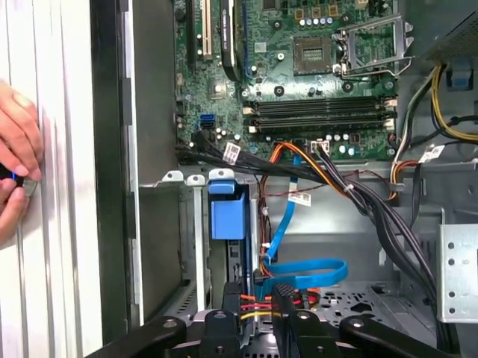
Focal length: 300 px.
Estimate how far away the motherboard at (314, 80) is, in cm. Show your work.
Real span: about 24.4 cm
Opposite edges: (176, 80), (395, 80)
Span in the image = 395 - 176 = 219 px
Depth = focal length * real span / span in the image = 300 * 24.4 / 219 = 33.4 cm
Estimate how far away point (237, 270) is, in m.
0.207
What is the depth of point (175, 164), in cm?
33.3
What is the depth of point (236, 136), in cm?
33.4
